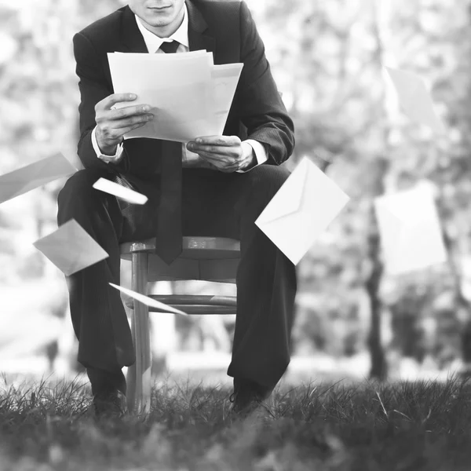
Question: Q: distance between the shirt cuff at pixel (102, 155) and the white envelope at pixel (301, 209) (metres)?
Answer: Approximately 0.47 m

Question: How wide is the shirt cuff at pixel (102, 155) where the fingers would close on it (metres)?
Answer: Approximately 0.08 m

Question: Can I get the width of the dark leather shoe at pixel (247, 397) (metres)?
Answer: Approximately 0.09 m

Question: how wide would u say the suit trousers at pixel (198, 218) is
[metres]
Answer: Approximately 0.50 m

Question: Find the distance between the dark leather shoe at pixel (247, 397) and the camera. [metres]
Answer: Approximately 2.30 m

